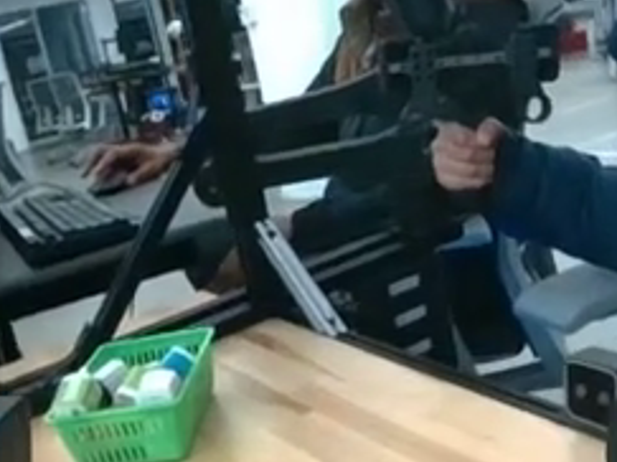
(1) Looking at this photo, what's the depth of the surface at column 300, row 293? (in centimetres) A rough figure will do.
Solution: 85
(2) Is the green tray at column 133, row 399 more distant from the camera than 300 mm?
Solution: Yes.
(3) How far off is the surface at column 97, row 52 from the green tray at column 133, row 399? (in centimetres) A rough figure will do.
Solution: 428
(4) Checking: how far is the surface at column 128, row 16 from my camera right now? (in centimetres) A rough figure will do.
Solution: 462
